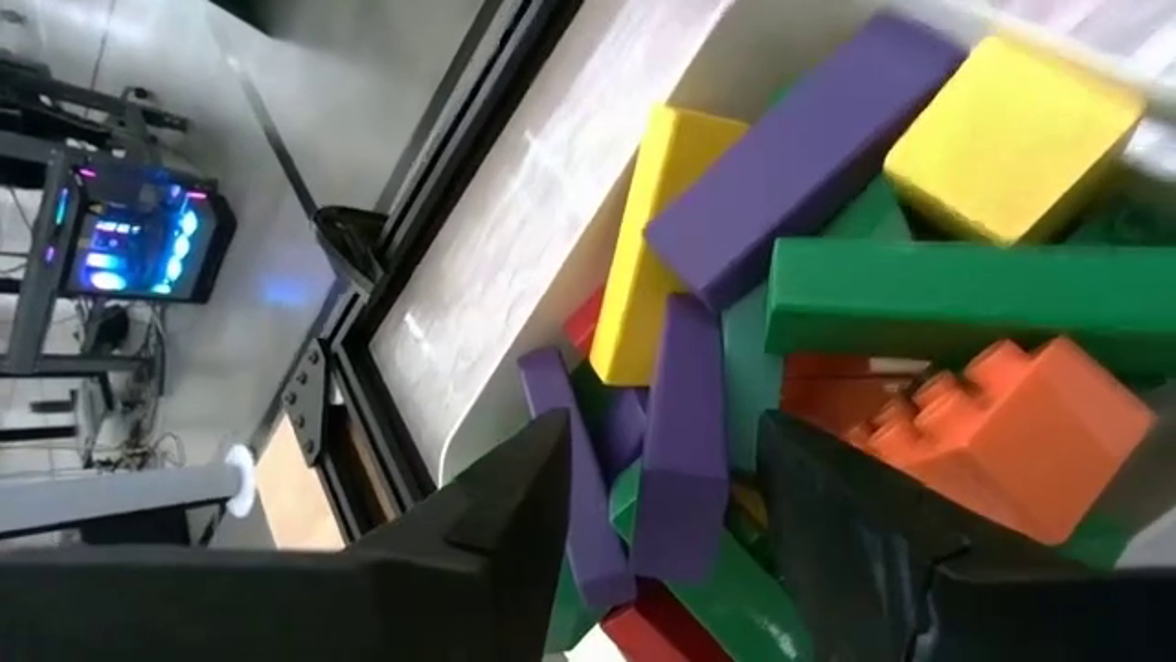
**Split the photo with one vertical cut so the purple bar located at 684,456 and the long green block located at 912,300 land in different parts: is the purple bar in the left or right part?
a) left
b) right**
a

**Rotate this picture by 180°. Which side is the long green block located at 912,300 on relative to the purple bar, left or right?
a) left
b) right**
a

**If the picture stays fixed, which way must the frame move to put the long purple block located at 794,171 in the centre, right or left?
a) right
b) left**
a

**Cutting the print down the middle and keeping only the left piece, would you still have most of the long purple block located at 794,171?
a) yes
b) no**
b

**Treating the picture as a map oriented with north at the top, which is further south: the purple bar or the long green block located at 912,300?
a) the purple bar
b) the long green block**
a

**Moving your eyes downward from the top of the picture, which do you hit first: the purple bar or the long purple block located at 794,171?
a) the purple bar
b) the long purple block**
b

